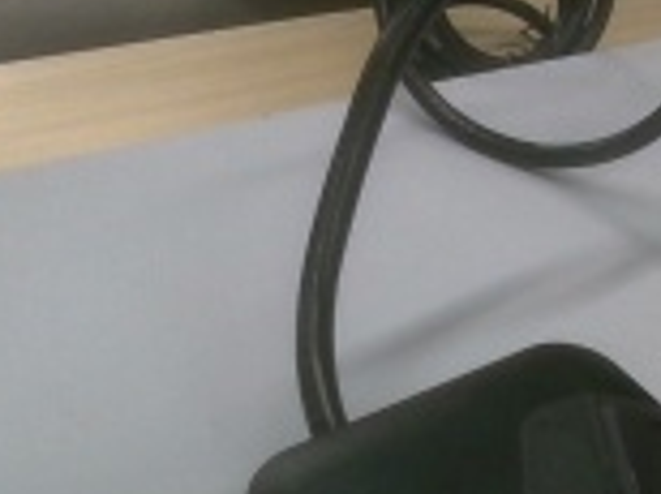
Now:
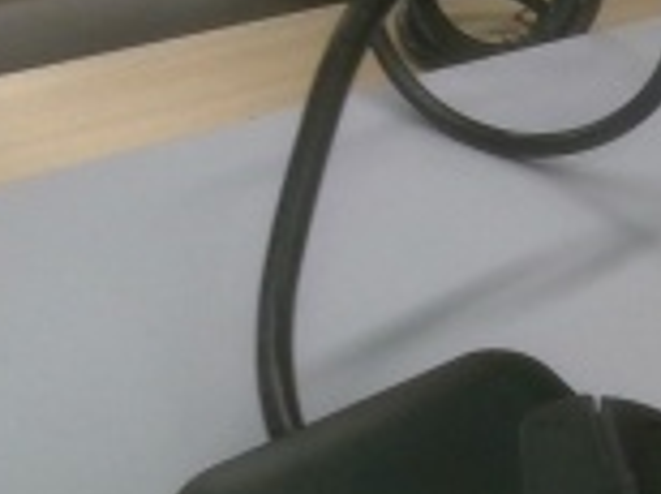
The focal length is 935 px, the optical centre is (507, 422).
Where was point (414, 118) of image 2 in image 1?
[427, 124]
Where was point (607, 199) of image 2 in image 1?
[619, 212]
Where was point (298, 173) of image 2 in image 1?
[343, 167]
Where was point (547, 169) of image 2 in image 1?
[559, 180]
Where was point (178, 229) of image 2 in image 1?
[195, 224]
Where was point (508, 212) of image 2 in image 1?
[524, 221]
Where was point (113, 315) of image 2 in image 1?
[132, 306]
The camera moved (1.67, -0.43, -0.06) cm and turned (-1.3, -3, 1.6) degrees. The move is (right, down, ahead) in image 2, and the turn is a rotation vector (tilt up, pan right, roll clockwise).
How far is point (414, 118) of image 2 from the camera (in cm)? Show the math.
Match in image 1: (427, 124)
Lens distortion: small
Corrected for the turn = (427, 124) rotated by (1.3, 3, -1.6) degrees = (467, 103)
Disparity in x = 467 - 414 = 53 px
Pixels from centre = 467 - 507 = -40 px
Depth = (focal length * move right - pixels from centre * move ahead) / disparity = (935 * 1.67 - (-40) * (-0.06)) / 53 = (1561.45 - 2.4) / 53 = 1559.05 / 53 = 29.4 cm
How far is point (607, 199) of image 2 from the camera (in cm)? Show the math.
Match in image 1: (619, 212)
Lens distortion: small
Corrected for the turn = (619, 212) rotated by (1.3, 3, -1.6) degrees = (663, 184)
Disparity in x = 663 - 607 = 56 px
Pixels from centre = 663 - 507 = 156 px
Depth = (focal length * move right - pixels from centre * move ahead) / disparity = (935 * 1.67 - 156 * (-0.06)) / 56 = (1561.45 - (-9.36)) / 56 = 1570.81 / 56 = 28.1 cm
